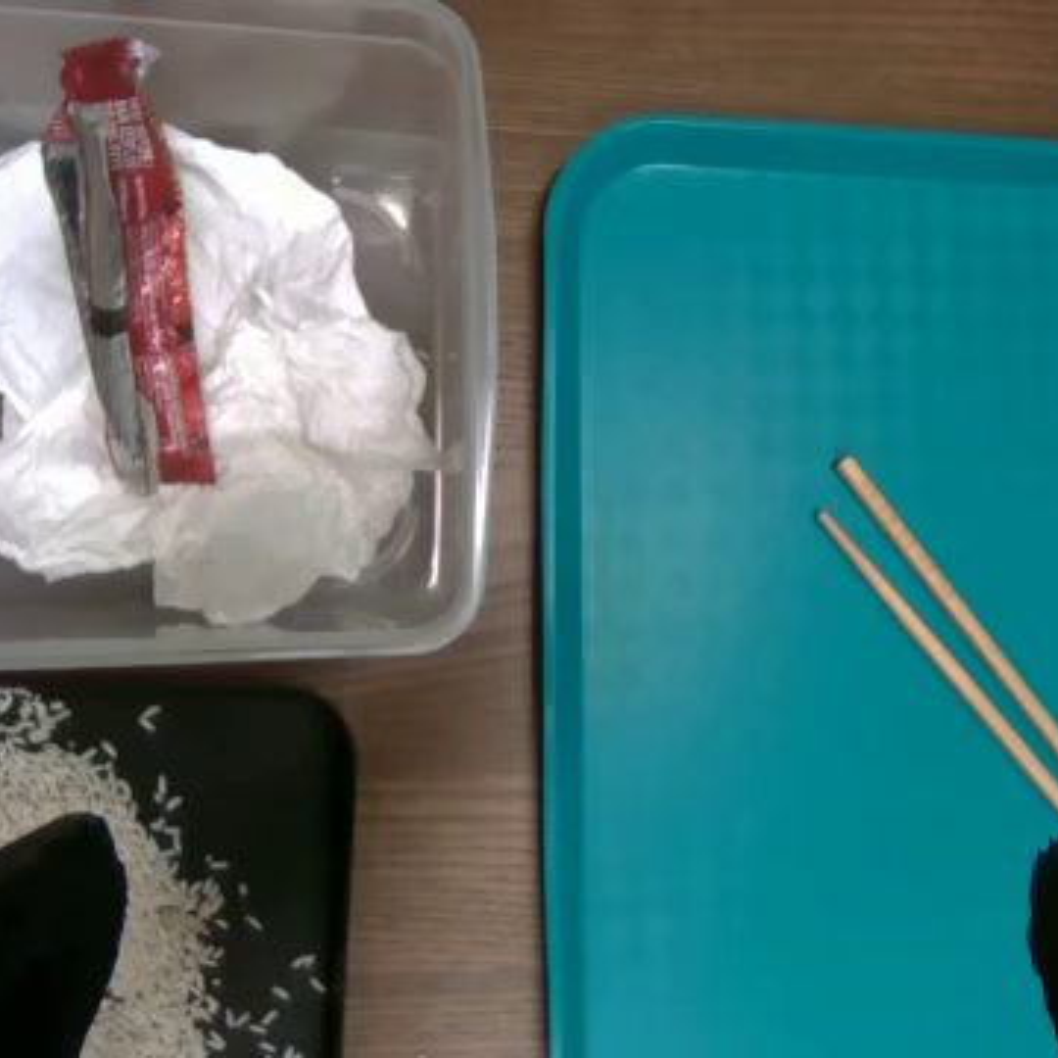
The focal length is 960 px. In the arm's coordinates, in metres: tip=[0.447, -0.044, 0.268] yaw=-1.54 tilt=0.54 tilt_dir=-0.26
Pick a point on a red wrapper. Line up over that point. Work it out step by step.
Red wrapper: at (104, 104)
Spot straight below the gripper: (454, 658)
Offset right in the image ≈ -0.098 m
Offset up in the image ≈ 0.153 m
Image right, in the arm's axes = (cos(yaw), sin(yaw)) = (cos(-1.54), sin(-1.54)) = (0.031, -1.000)
Image up, in the arm's axes = (-sin(yaw), cos(yaw)) = (1.000, 0.031)
Move = offset right × image right + offset up × image up = -0.098 × (0.031, -1.000) + 0.153 × (1.000, 0.031) = (0.150, 0.103) m
New position = tip + move = (0.447, -0.044) + (0.150, 0.103) = (0.597, 0.059) m
Length of the move = √(0.150² + 0.103²) = 0.182 m
Lined up to begin with (within 0.02 m)? 0.182 ≥ 0.02, so no
